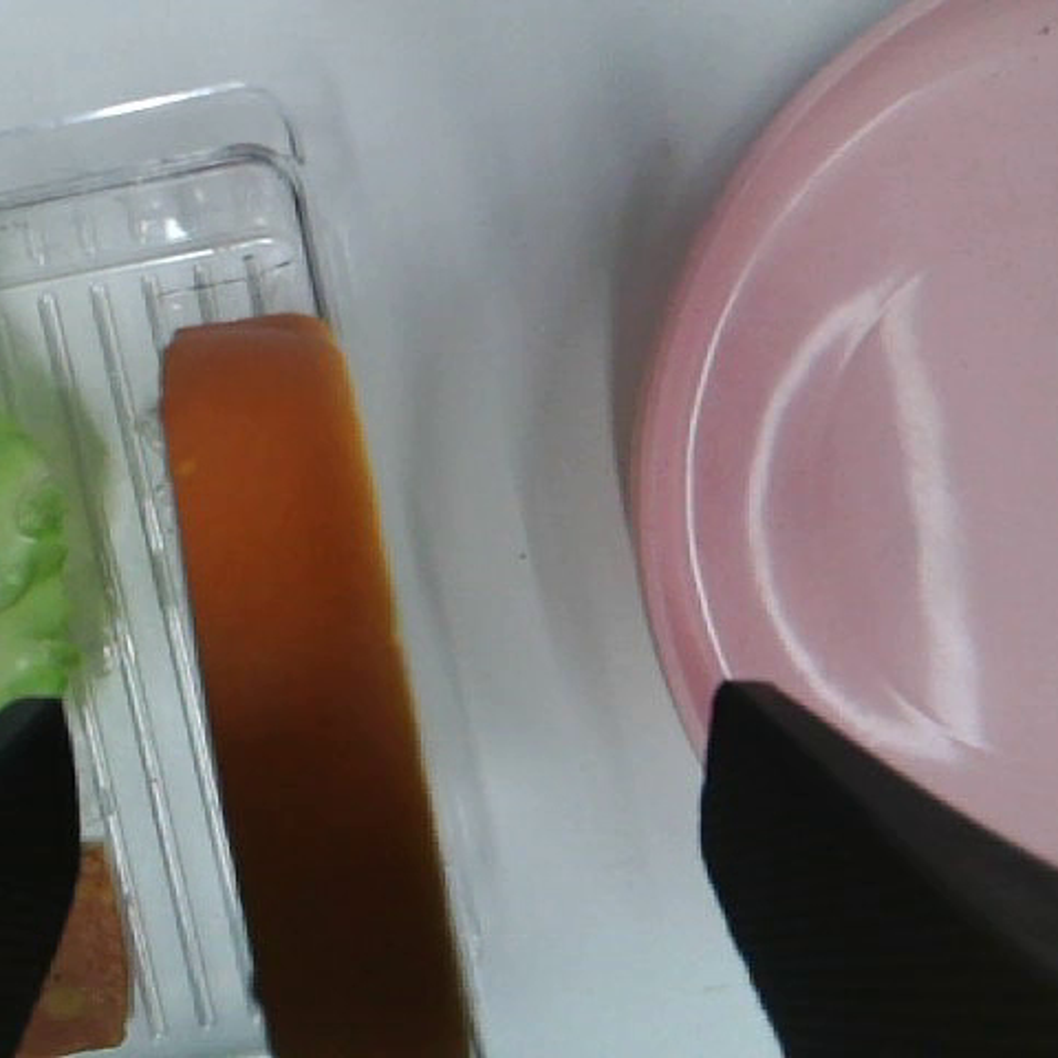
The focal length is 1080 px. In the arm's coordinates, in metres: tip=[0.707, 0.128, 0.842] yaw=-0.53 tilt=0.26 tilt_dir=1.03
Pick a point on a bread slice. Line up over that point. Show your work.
Bread slice: pixel (309, 728)
Going straight down, the gripper lands at: (381, 767)
Error right in the image ≈ -0.007 m
Error up in the image ≈ 0.012 m
Image right, in the arm's axes = (cos(yaw), sin(yaw)) = (cos(-0.53), sin(-0.53)) = (0.863, -0.506)
Image up, in the arm's axes = (-sin(yaw), cos(yaw)) = (0.506, 0.863)
Move = error right · image right + error up · image up = -0.007 · (0.863, -0.506) + 0.012 · (0.506, 0.863) = (0.000, 0.014) m
New position = tip + move = (0.707, 0.128) + (0.000, 0.014) = (0.707, 0.142) m
Distance to move = √(0.000² + 0.014²) = 0.014 m
Lined up already (within 0.02 m)? 0.014 < 0.02, so yes
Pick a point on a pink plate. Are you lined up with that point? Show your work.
Pink plate: pixel (869, 486)
Going straight down, the gripper lands at: (381, 767)
Error right in the image ≈ 0.102 m
Error up in the image ≈ 0.022 m
Image right, in the arm's axes = (cos(yaw), sin(yaw)) = (cos(-0.53), sin(-0.53)) = (0.863, -0.506)
Image up, in the arm's axes = (-sin(yaw), cos(yaw)) = (0.506, 0.863)
Move = error right · image right + error up · image up = 0.102 · (0.863, -0.506) + 0.022 · (0.506, 0.863) = (0.099, -0.033) m
New position = tip + move = (0.707, 0.128) + (0.099, -0.033) = (0.806, 0.095) m
Distance to move = √(0.099² + (-0.033)²) = 0.104 m
Lined up (within 0.02 m)? 0.104 ≥ 0.02, so no
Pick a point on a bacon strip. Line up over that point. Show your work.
Bacon strip: pixel (89, 984)
Going straight down, the gripper lands at: (381, 767)
Error right in the image ≈ -0.058 m
Error up in the image ≈ -0.087 m
Image right, in the arm's axes = (cos(yaw), sin(yaw)) = (cos(-0.53), sin(-0.53)) = (0.863, -0.506)
Image up, in the arm's axes = (-sin(yaw), cos(yaw)) = (0.506, 0.863)
Move = error right · image right + error up · image up = -0.058 · (0.863, -0.506) + (-0.087) · (0.506, 0.863) = (-0.094, -0.046) m
New position = tip + move = (0.707, 0.128) + (-0.094, -0.046) = (0.613, 0.082) m
Distance to move = √((-0.094)² + (-0.046)²) = 0.105 m
Lined up already (within 0.02 m)? 0.105 ≥ 0.02, so no
